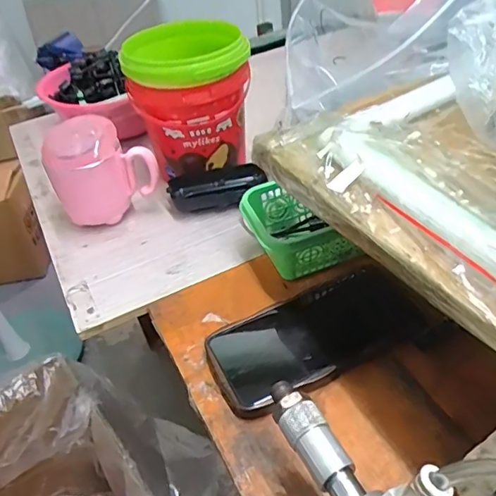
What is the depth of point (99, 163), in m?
0.486
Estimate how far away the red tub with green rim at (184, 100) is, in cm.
56.1
